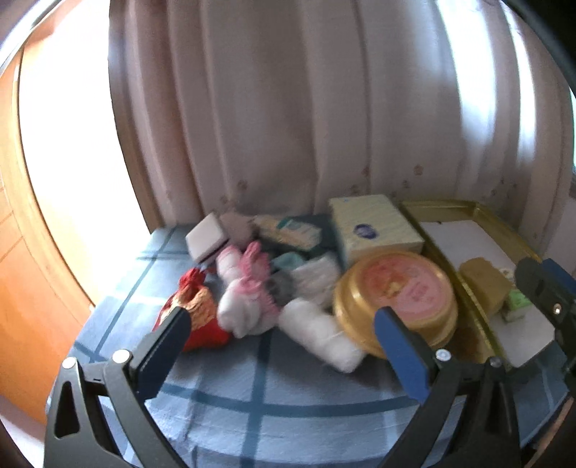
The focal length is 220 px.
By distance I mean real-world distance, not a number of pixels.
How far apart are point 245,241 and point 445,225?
0.33 metres

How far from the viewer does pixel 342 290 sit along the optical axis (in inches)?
7.18

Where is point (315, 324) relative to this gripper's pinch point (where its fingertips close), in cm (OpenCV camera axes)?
(2.7, 2.8, 3.7)

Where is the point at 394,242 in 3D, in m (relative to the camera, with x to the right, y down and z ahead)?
(0.119, -0.003, 0.212)

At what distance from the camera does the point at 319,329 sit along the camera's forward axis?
0.536 feet

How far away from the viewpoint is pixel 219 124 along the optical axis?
268mm

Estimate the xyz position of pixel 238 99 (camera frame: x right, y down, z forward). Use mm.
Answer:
(-59, -201, 251)

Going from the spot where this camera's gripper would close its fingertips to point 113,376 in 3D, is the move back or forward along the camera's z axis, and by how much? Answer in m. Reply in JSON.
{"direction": "back", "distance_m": 0.083}

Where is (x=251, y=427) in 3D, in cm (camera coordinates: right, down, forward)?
(-2.3, 13.8, 12.5)

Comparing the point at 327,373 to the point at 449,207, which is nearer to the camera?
the point at 327,373

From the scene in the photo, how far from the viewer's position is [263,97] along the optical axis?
26.0 centimetres

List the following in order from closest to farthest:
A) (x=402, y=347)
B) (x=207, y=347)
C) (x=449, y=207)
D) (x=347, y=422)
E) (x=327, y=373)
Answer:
(x=402, y=347), (x=347, y=422), (x=327, y=373), (x=207, y=347), (x=449, y=207)

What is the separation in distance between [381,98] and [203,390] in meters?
0.42

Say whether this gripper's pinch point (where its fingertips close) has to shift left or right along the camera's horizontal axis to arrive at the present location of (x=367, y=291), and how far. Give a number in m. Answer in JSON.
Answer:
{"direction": "right", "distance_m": 0.067}

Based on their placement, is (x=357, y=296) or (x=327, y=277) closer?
(x=357, y=296)

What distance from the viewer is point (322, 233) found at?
0.33 m

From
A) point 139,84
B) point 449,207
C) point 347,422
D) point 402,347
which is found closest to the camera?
point 402,347

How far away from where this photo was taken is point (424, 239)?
0.22m

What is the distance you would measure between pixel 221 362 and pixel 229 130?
29.1 centimetres

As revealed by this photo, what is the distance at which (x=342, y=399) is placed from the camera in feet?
0.45

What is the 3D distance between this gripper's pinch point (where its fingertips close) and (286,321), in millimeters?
54

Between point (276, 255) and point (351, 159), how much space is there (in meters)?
0.19

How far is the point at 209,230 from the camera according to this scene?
289 mm

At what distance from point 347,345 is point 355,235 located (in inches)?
4.80

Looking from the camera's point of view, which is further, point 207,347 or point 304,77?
point 304,77

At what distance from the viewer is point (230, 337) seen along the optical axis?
0.653 ft

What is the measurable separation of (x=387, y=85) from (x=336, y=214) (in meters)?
0.22
